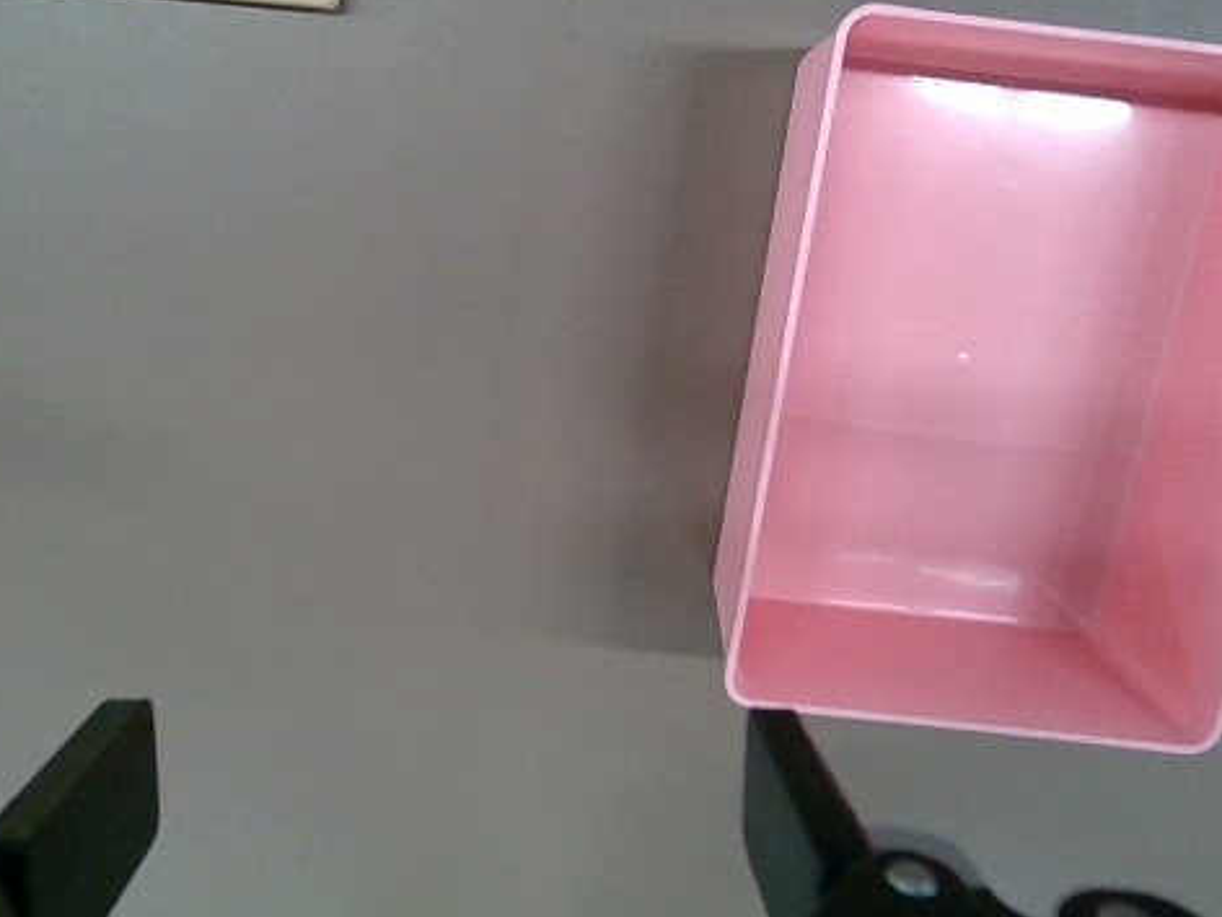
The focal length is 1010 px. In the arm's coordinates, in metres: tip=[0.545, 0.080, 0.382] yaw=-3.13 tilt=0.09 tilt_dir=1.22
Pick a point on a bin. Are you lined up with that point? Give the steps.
Bin: pixel (780, 387)
Spot straight below the gripper: (523, 329)
Offset right in the image ≈ 0.115 m
Offset up in the image ≈ -0.009 m
Image right, in the arm's axes = (cos(yaw), sin(yaw)) = (cos(-3.13), sin(-3.13)) = (-1.000, -0.012)
Image up, in the arm's axes = (-sin(yaw), cos(yaw)) = (0.012, -1.000)
Move = offset right · image right + offset up · image up = 0.115 · (-1.000, -0.012) + (-0.009) · (0.012, -1.000) = (-0.115, 0.008) m
New position = tip + move = (0.545, 0.080) + (-0.115, 0.008) = (0.430, 0.088) m
Distance to move = √((-0.115)² + 0.008²) = 0.115 m
Lined up (within 0.02 m)? 0.115 ≥ 0.02, so no
